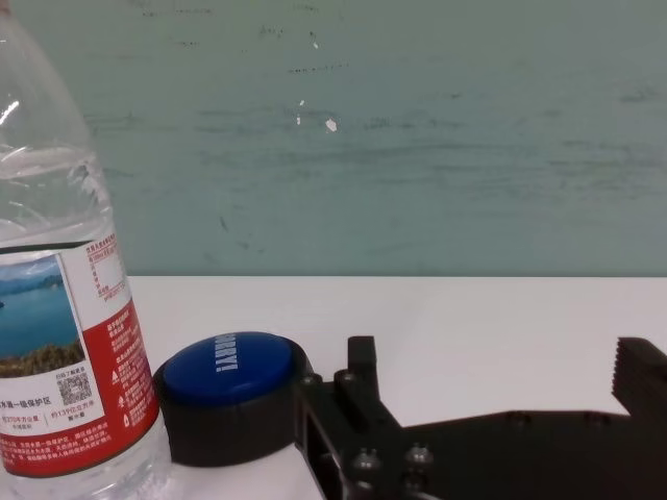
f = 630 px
Say the depth of pixel (365, 228). Tell me briefly. Answer: The depth is 0.508 m.
How far apart are pixel (261, 275) and pixel (447, 379) in real space, point to point? Tell me briefly. Answer: Best guess: 0.239 m.
Could you estimate how far pixel (70, 457) is from the camera? Tell me briefly. Answer: Close to 0.238 m.
Give the depth of pixel (300, 69) relative to the camera. Tell me briefly. Answer: Estimated at 0.478 m.
If I drew a straight line from pixel (300, 69) to pixel (70, 457), how long would it be? Tell me briefly. Answer: Estimated: 0.332 m.
Compute the depth of pixel (261, 275) in camera coordinates. Tell me briefly. Answer: Pixel (261, 275) sits about 0.548 m away.
